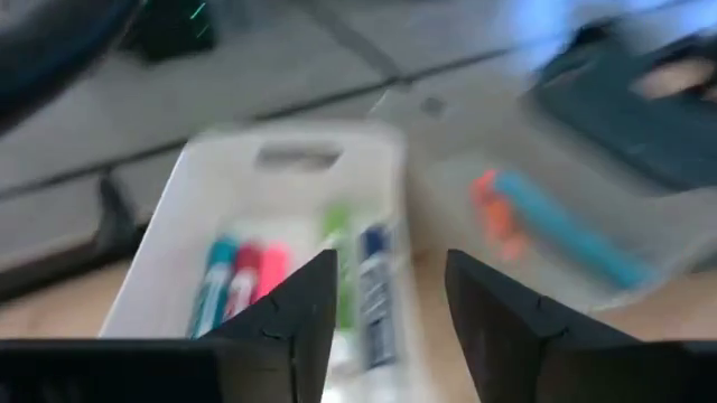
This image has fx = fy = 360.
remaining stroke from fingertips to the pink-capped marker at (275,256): 131 mm
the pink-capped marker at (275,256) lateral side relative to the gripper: left
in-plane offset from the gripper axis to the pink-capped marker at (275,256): left by 71 mm; down by 66 mm
